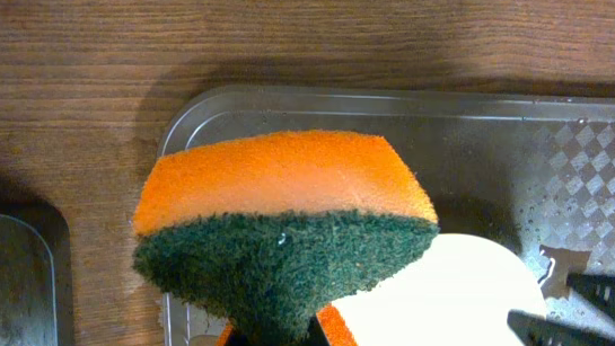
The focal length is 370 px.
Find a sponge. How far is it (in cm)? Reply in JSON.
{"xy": [286, 218], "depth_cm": 6.5}
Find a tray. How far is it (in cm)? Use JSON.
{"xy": [524, 162], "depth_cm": 26.1}
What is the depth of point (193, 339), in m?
0.252
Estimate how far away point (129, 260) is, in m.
0.233
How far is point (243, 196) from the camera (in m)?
0.067
